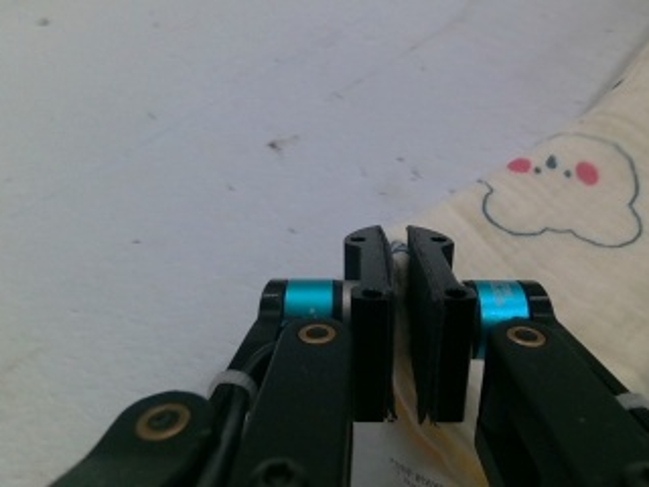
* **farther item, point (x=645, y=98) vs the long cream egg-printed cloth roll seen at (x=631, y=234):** point (x=645, y=98)
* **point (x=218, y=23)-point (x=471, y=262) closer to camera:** point (x=471, y=262)
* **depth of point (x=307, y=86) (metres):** 0.20
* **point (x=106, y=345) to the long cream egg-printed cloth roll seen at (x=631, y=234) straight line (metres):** 0.17
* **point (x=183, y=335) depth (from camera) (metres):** 0.14
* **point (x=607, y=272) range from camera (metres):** 0.13
